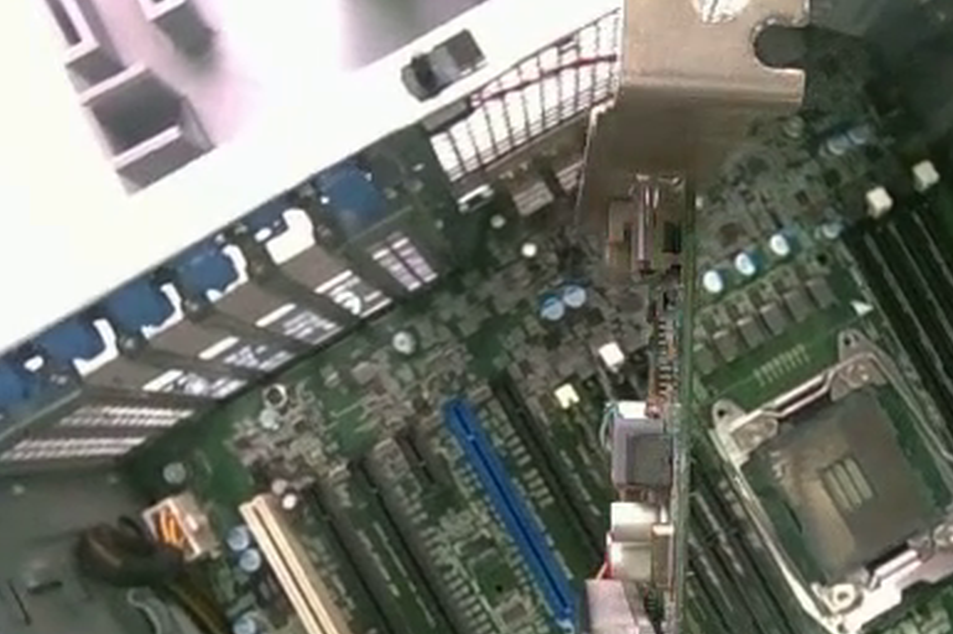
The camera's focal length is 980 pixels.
Input: narrower than 4 cm, the processor socket? (Y/N)
Output: N
